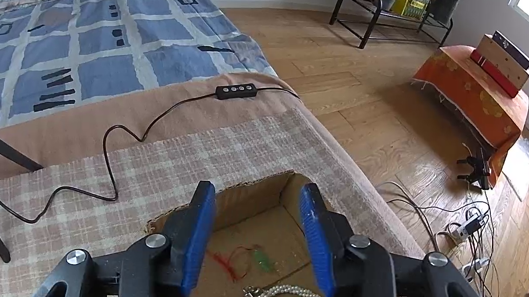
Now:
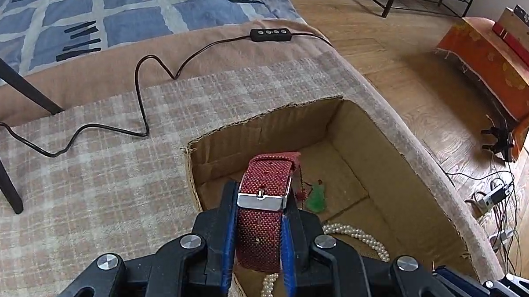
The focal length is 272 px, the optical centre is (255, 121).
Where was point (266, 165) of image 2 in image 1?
moved
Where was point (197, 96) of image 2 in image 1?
[161, 160]
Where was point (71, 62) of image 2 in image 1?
[46, 117]
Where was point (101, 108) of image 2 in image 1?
[75, 169]
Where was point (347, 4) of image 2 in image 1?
[325, 36]
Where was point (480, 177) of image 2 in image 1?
[454, 208]
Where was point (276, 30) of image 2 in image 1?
[241, 86]
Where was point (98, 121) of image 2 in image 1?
[72, 184]
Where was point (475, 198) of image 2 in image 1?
[448, 229]
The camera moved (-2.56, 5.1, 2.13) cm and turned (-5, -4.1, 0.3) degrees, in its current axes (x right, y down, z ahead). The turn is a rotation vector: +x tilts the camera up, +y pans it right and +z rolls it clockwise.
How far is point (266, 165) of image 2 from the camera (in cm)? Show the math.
In image 1: it moved, so can't triangulate
Estimated depth: about 11.3 cm
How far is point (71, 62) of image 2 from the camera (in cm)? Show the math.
In image 1: (46, 117)
Lens distortion: too large to triangulate
Estimated depth: about 31.5 cm
